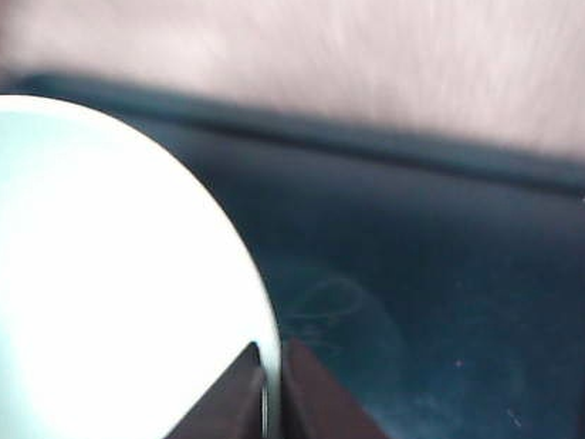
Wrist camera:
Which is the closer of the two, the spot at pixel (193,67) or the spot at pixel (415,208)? The spot at pixel (415,208).
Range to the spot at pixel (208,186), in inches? 9.9 inches.
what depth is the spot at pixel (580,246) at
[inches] 8.4 inches.
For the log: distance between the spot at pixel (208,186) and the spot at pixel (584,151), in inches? 5.3 inches.
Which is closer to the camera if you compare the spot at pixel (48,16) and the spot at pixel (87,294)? The spot at pixel (87,294).
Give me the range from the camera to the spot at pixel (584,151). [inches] 8.7 inches.
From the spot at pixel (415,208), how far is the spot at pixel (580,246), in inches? 2.1 inches.
